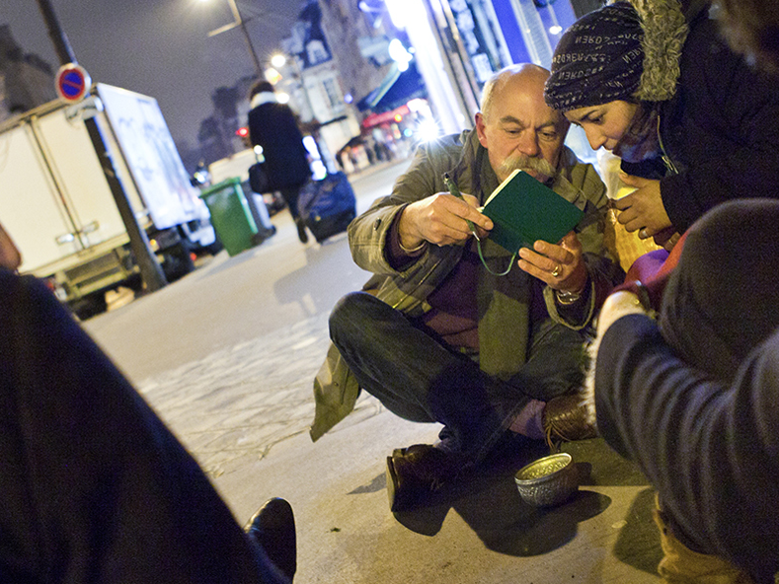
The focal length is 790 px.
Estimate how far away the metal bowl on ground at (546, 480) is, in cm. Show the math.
Edge pixels: (520, 495), (577, 468)
True span ≈ 17.6 cm
Span in the image = √((577 - 520)² + (495 - 468)²) = 63 px
Distance = focal length × true span / span in the image = 790 × 17.6 / 63 = 220.7 cm
